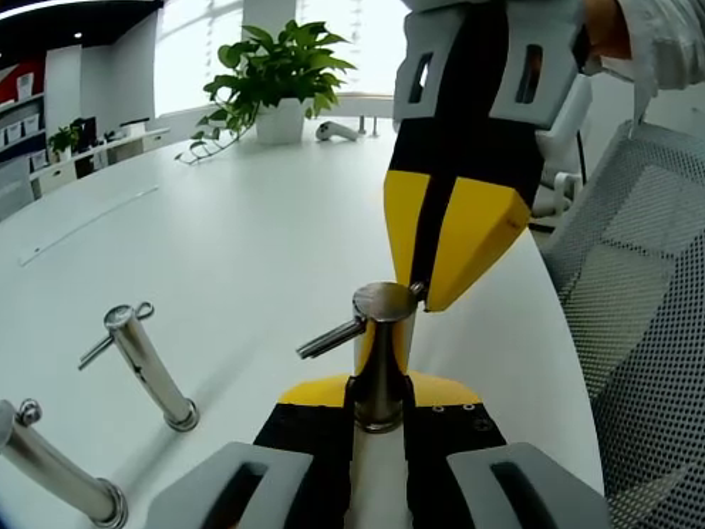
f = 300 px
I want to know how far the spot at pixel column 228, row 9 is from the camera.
about 209.8 cm
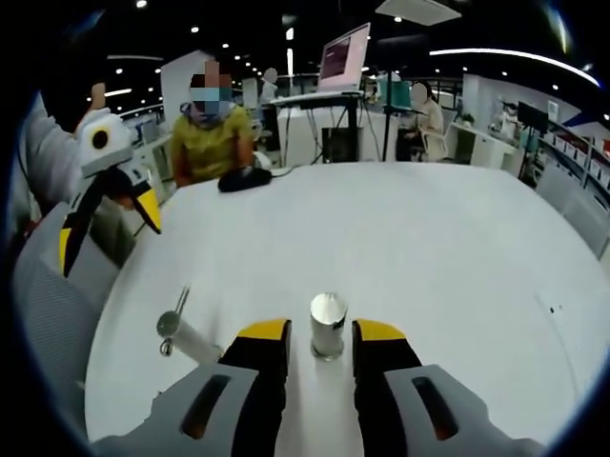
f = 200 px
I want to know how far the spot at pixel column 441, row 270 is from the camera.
about 19.2 cm
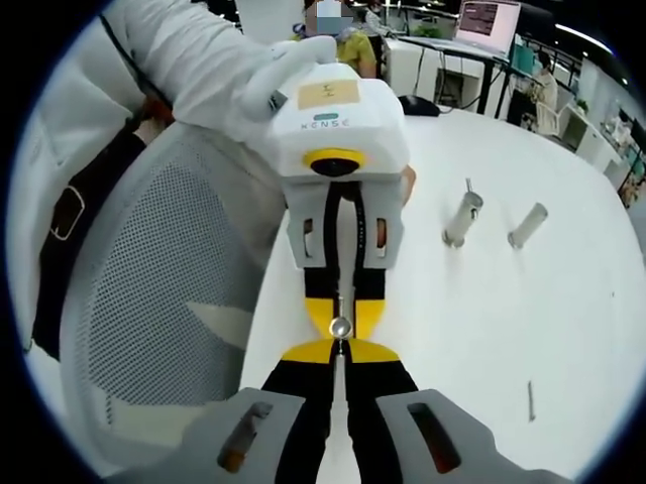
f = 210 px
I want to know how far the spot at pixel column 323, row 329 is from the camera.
about 14.8 cm
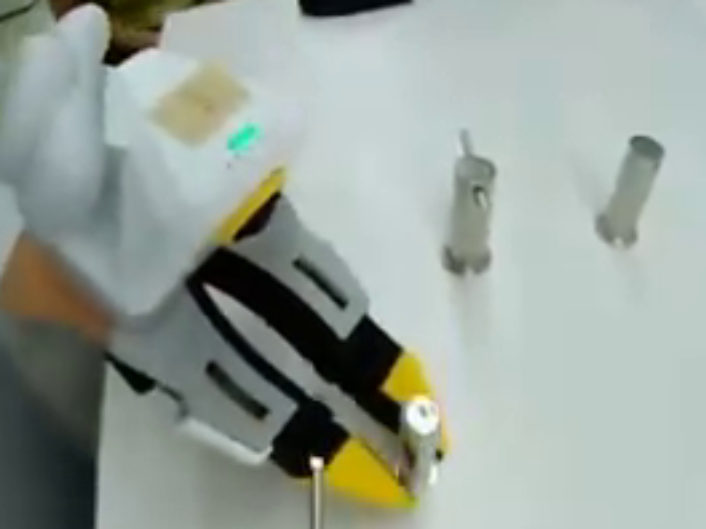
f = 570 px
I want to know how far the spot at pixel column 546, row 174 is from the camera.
about 33.9 cm
